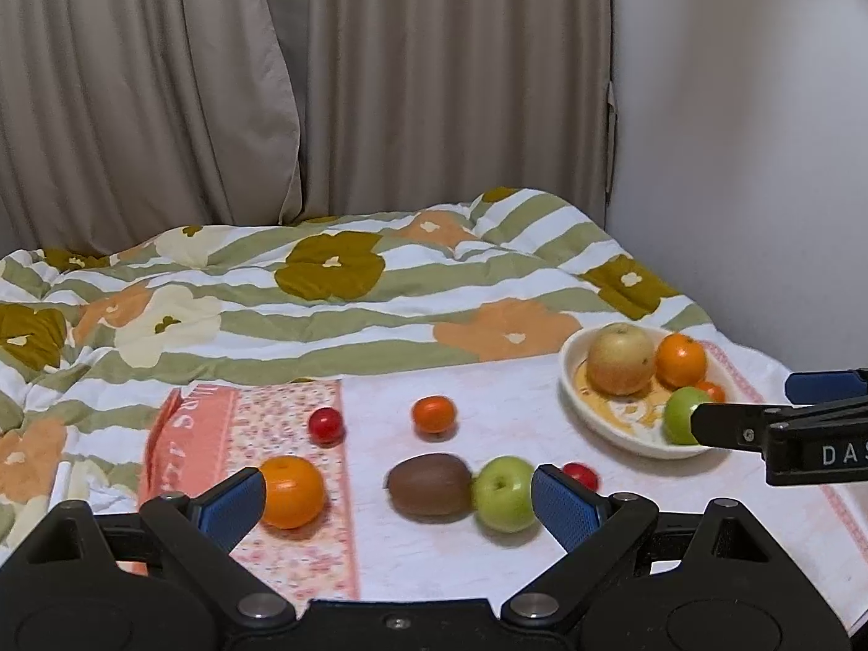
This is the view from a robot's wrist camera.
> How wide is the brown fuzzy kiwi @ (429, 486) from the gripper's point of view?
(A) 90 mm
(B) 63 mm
B
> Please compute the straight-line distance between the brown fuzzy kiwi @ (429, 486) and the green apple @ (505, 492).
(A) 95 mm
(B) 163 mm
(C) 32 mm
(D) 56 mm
D
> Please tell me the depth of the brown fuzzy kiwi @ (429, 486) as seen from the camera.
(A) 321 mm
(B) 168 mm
A
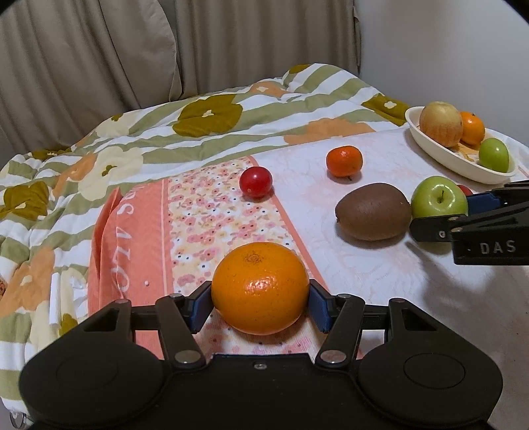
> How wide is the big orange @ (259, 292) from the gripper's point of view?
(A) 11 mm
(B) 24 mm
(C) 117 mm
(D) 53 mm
D
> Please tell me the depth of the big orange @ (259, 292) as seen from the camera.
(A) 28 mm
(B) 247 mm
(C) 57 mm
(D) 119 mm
D
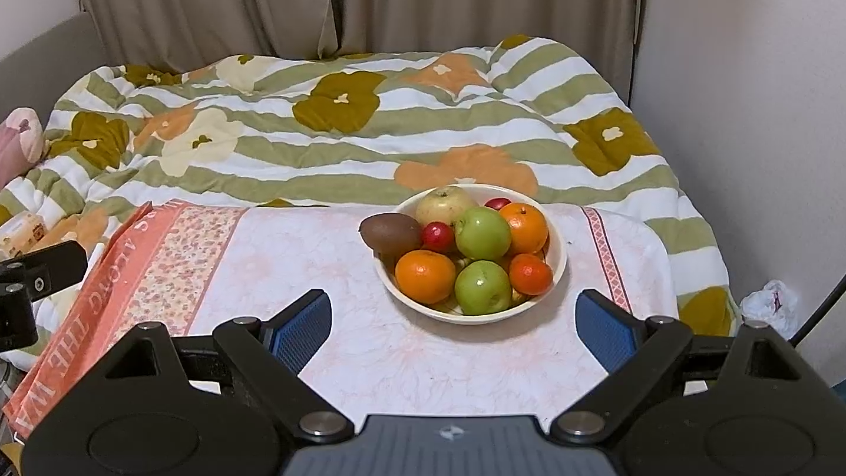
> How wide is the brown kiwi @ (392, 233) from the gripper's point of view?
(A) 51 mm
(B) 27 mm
A
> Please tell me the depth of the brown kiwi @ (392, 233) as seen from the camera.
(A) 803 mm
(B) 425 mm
B
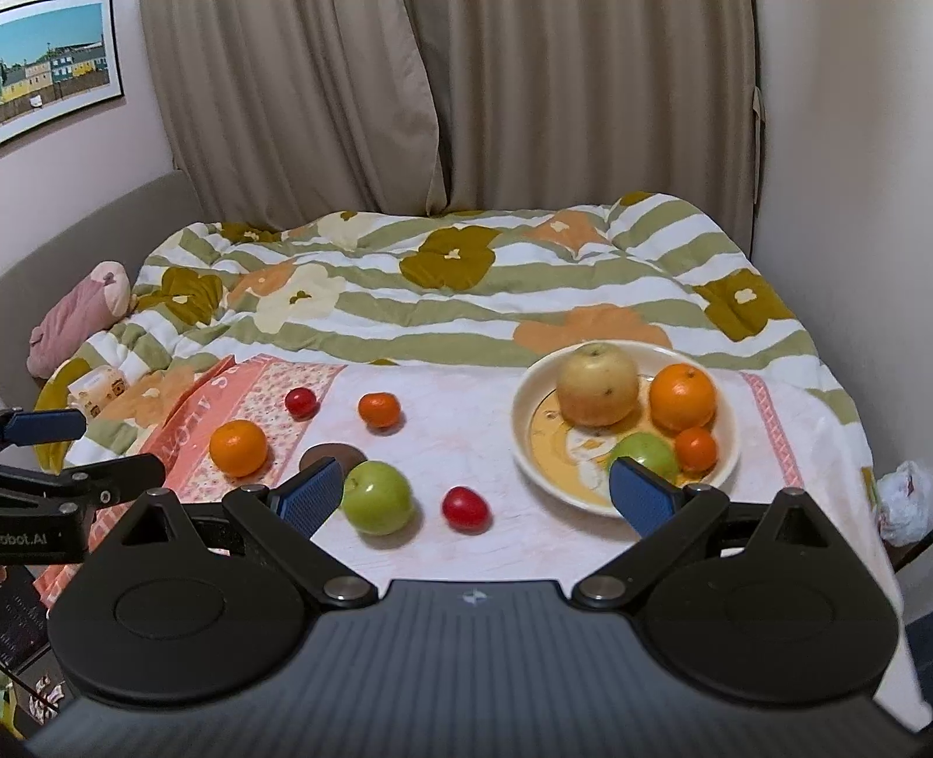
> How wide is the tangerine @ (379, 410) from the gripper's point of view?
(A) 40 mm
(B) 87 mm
A
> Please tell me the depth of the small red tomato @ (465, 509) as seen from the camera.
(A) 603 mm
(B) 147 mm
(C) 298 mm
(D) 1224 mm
C
